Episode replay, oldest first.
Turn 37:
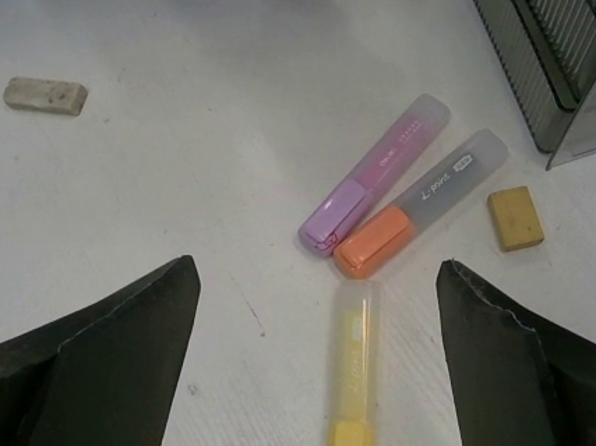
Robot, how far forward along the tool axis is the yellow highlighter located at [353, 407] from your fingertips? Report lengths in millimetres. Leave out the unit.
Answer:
16
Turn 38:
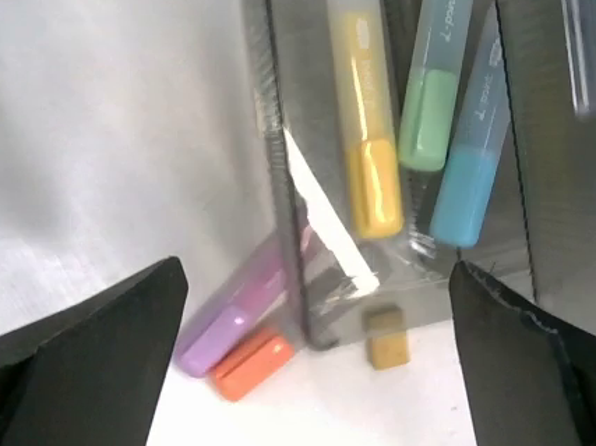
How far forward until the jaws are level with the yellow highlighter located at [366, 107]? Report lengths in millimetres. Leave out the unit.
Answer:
107
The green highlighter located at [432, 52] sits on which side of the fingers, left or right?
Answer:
right
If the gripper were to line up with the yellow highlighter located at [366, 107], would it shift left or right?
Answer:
right
